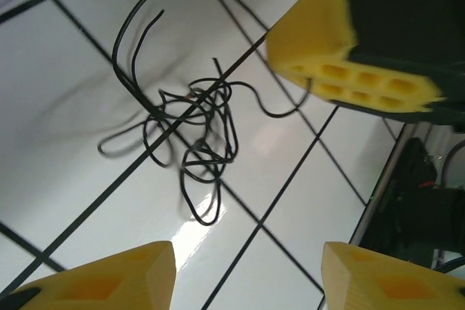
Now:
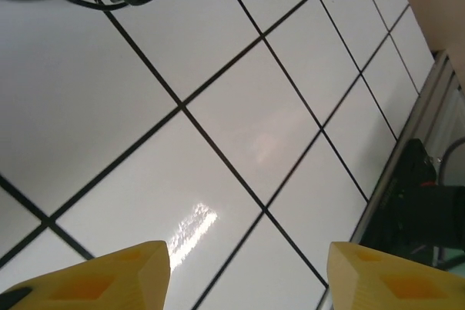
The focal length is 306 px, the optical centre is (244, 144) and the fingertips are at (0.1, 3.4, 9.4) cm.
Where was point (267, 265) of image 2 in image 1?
[265, 276]
